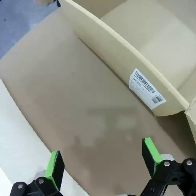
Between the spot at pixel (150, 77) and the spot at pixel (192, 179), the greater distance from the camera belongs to the spot at pixel (150, 77).
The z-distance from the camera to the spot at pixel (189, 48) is 249mm.
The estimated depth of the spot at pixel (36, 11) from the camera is 1475mm.
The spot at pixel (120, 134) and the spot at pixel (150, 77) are 134mm apart.
